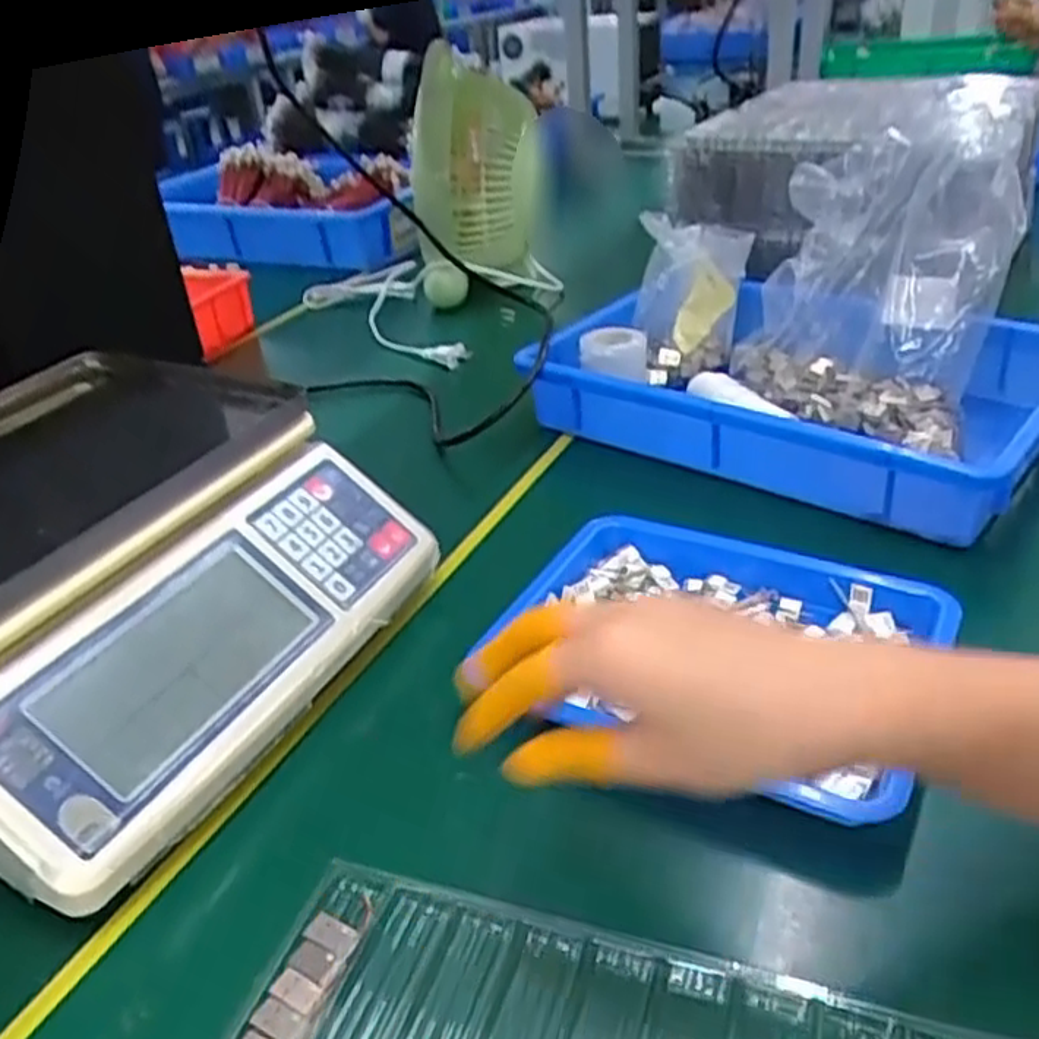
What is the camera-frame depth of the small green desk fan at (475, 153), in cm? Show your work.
Edges: (486, 70), (467, 263)
True size across the view ≈ 20.9 cm
Size in pixels = √((486 − 467)² + (263 − 70)²) = 194 px
Focal length ≈ 910 px
Depth = focal length × true size ÷ size in pixels = 910 × 20.9 ÷ 194 = 98.0 cm
